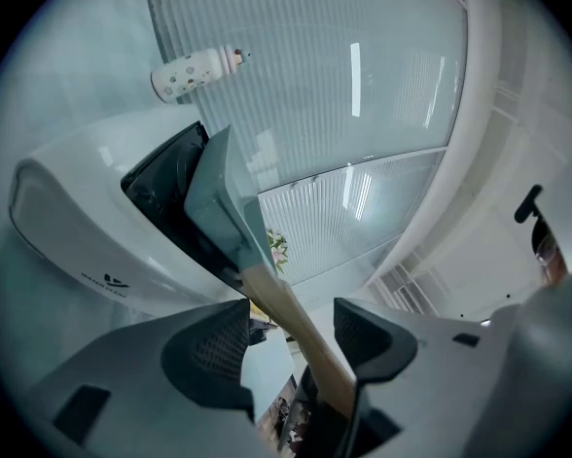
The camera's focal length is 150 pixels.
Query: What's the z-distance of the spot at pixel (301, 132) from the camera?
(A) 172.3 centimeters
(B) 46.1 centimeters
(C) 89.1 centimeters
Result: B
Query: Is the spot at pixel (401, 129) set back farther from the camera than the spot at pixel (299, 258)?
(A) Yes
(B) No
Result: B
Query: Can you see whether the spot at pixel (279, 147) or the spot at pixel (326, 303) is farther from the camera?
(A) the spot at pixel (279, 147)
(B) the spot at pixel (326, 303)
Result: B
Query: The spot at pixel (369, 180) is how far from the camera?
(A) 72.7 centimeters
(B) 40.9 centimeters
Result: A
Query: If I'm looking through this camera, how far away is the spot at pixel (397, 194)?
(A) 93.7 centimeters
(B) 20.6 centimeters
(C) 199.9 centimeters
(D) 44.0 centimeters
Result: A
